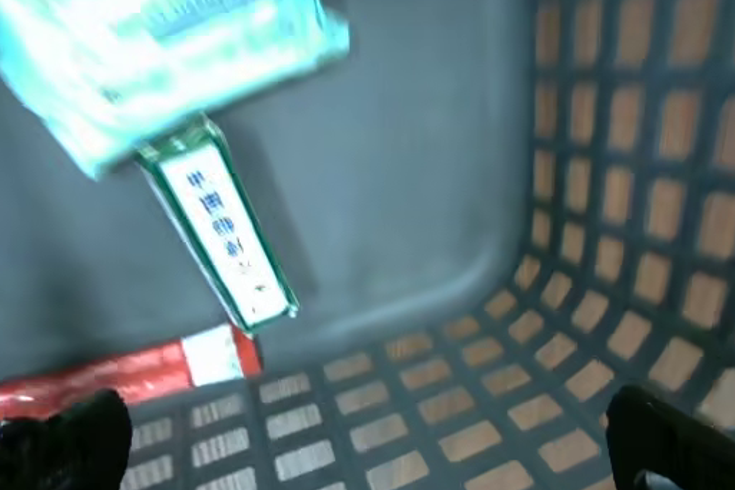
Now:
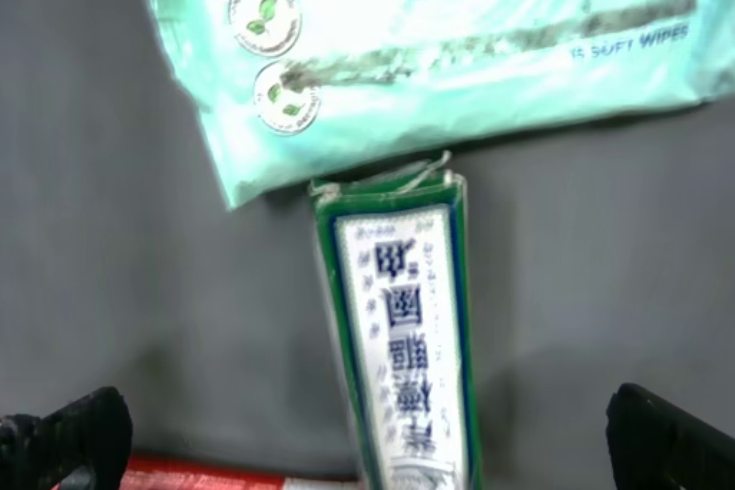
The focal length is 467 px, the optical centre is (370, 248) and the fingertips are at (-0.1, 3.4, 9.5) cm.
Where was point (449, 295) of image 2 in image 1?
[233, 189]
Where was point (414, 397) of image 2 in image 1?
[234, 249]
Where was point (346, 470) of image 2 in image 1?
[215, 321]
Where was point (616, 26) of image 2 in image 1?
[263, 42]
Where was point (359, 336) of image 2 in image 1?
[194, 225]
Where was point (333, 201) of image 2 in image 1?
[154, 155]
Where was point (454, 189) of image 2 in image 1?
[216, 134]
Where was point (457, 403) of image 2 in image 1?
[258, 243]
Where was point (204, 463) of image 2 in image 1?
[122, 351]
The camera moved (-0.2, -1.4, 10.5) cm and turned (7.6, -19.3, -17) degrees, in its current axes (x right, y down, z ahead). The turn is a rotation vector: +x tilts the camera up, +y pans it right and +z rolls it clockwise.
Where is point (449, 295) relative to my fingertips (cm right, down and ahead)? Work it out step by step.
Match in image 1: (233, 189)
Lens distortion: small
With the camera's turn undone = (233, 189) rotated by (-7.6, 19.3, 17) degrees = (406, 239)
Shift in y = 239 − 295 = -56 px
Pixels from centre = 239 − 248 = -9 px
Depth = (focal length × move down − pixels from centre × move ahead) ÷ shift = (467 × (-1.4) − (-9) × 10.5) ÷ (-56) = (-653.8 − (-94.5)) ÷ (-56) = -559.3 ÷ (-56) = 10.0 cm
Right of the camera = (x − centre x) × depth ÷ focal length = (449 − 370) × 10.0 ÷ 467 = 1.7 cm
Down from the camera = (y − centre y) × depth ÷ focal length = (295 − 248) × 10.0 ÷ 467 = 1.0 cm
From the fingertips = (right, down, depth) − fingertips = (1.7, 1.0, 10.0) − (-0.1, 3.4, 9.5) = (1.8, -2.4, 0.5) cm
Between the fingers? no
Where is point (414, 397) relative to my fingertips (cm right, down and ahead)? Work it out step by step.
Match in image 1: (234, 249)
Lens distortion: small
With the camera's turn undone = (234, 249) rotated by (-7.6, 19.3, 17) degrees = (389, 294)
Shift in y = 294 − 397 = -103 px
Pixels from centre = 294 − 248 = 46 px
Depth = (focal length × move down − pixels from centre × move ahead) ÷ shift = (467 × (-1.4) − 46 × 10.5) ÷ (-103) = (-653.8 − 483) ÷ (-103) = -1136.8 ÷ (-103) = 11.0 cm
Right of the camera = (x − centre x) × depth ÷ focal length = (414 − 370) × 11.0 ÷ 467 = 1.0 cm
Down from the camera = (y − centre y) × depth ÷ focal length = (397 − 248) × 11.0 ÷ 467 = 3.5 cm
From the fingertips = (right, down, depth) − fingertips = (1.0, 3.5, 11.0) − (-0.1, 3.4, 9.5) = (1.1, 0.1, 1.5) cm
Between the fingers? maybe
